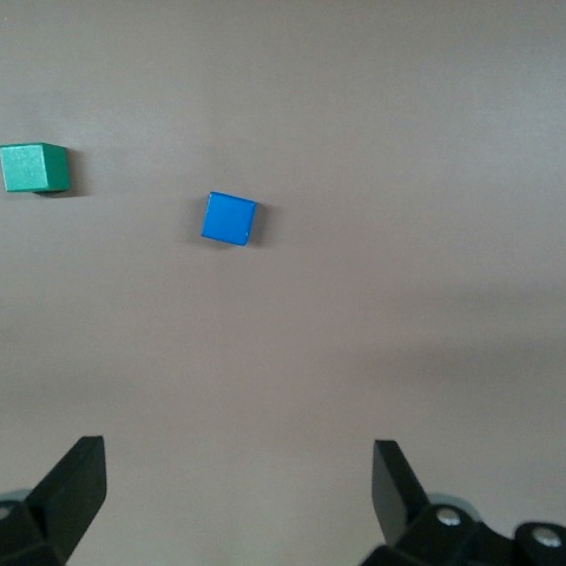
Query: Which would a vertical shutter slit moving right-to-left across the frame expose first, the green cube at <33, 168> or the blue block at <228, 221>?
Result: The blue block
Query: Sweeping the gripper from the image's left edge toward its right edge, which object does it meet first, the green cube at <33, 168> or the blue block at <228, 221>?
Result: The green cube
